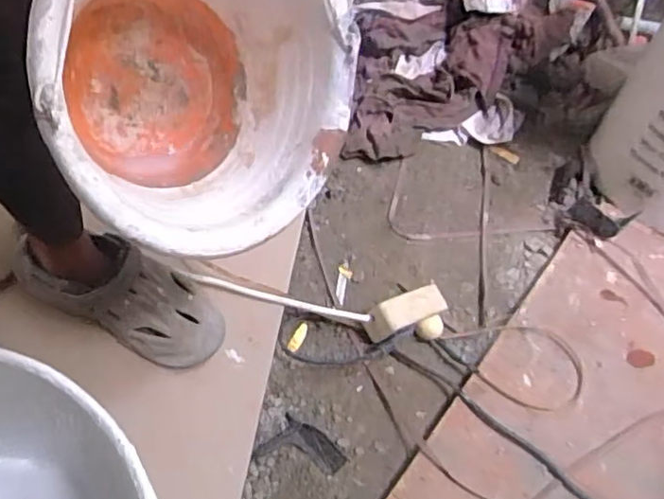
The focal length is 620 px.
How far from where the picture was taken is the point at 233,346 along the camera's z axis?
2.552 ft

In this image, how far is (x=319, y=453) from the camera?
758 millimetres

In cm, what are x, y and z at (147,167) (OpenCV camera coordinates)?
(-18.2, -8.0, 58.4)

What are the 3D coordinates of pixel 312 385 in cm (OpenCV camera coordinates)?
(-3.1, 18.2, 81.9)

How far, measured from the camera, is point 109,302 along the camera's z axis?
2.276 feet

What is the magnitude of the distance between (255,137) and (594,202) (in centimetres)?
71.0

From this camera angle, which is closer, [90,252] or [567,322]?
[90,252]

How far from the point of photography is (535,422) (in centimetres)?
84.2

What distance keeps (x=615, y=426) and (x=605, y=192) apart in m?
0.41

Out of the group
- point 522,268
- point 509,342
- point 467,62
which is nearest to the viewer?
point 509,342

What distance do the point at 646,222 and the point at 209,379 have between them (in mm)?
736

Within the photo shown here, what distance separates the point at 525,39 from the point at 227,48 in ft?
2.56

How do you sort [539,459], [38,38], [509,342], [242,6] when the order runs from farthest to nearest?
[509,342] > [539,459] > [242,6] > [38,38]

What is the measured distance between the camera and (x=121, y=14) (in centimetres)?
56.2

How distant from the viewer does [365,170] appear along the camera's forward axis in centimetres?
105.0

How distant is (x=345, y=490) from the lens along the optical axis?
743 mm

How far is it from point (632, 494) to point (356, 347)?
36.6cm

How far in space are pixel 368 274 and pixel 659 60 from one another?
52.3 centimetres

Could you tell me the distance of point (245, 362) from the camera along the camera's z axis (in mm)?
768

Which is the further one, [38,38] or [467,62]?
[467,62]

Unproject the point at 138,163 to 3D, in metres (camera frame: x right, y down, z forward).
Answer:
(-0.189, -0.083, 0.582)

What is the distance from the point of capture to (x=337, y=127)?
1.775 ft

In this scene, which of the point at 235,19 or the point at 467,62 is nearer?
the point at 235,19
